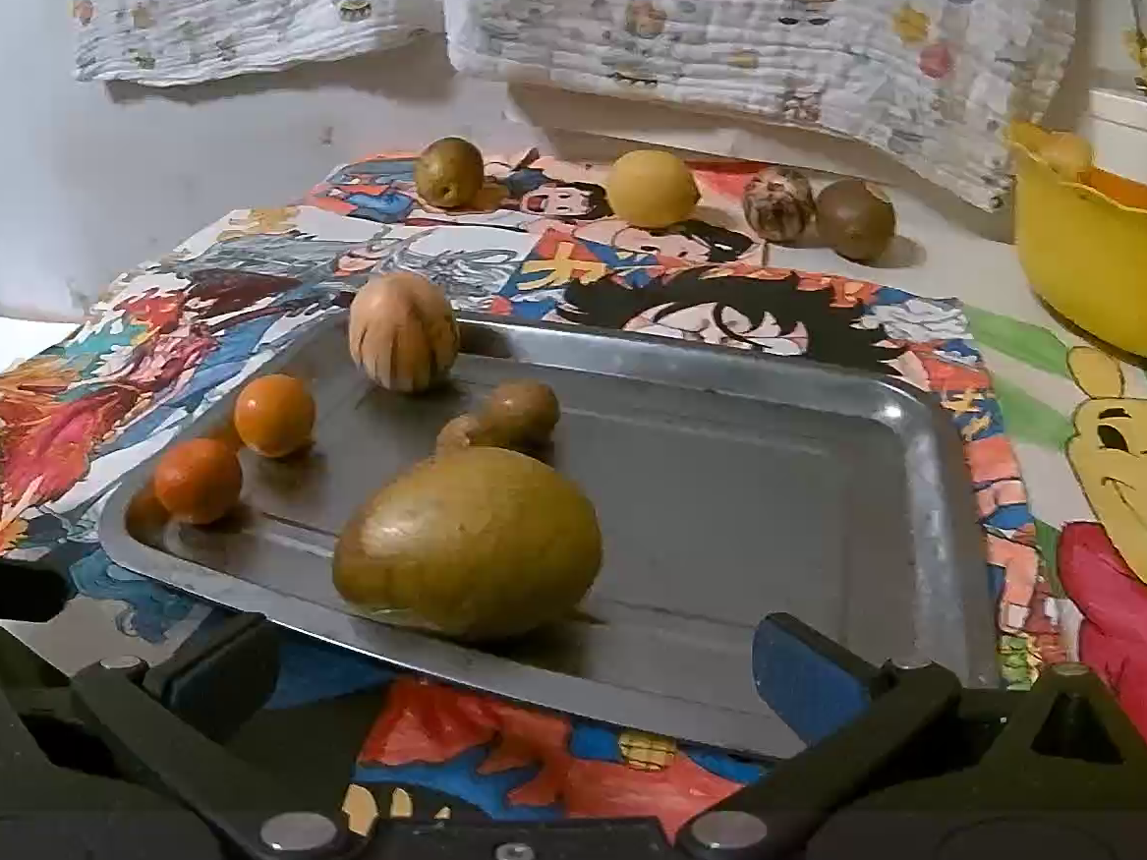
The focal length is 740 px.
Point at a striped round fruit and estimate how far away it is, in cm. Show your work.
Pixel: (405, 333)
Opposite edges: (403, 272), (403, 391)
Apparent span = 391 − 272 = 119 px
True span ≈ 5.2 cm
Distance from the camera = focal length × true span / apparent span = 740 × 5.2 / 119 = 32.3 cm
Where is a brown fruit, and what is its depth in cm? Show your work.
Pixel: (449, 171)
Opposite edges: (414, 178), (485, 171)
Apparent span = √((485 − 414)² + (178 − 171)²) = 71 px
True span ≈ 5.2 cm
Distance from the camera = focal length × true span / apparent span = 740 × 5.2 / 71 = 54.2 cm
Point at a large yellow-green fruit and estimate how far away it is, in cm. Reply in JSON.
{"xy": [469, 543], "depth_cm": 17.8}
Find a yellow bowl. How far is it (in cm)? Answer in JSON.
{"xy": [1137, 267], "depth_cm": 28.3}
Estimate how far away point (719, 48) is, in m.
0.46
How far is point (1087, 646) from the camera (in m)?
0.18
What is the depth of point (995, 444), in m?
0.26
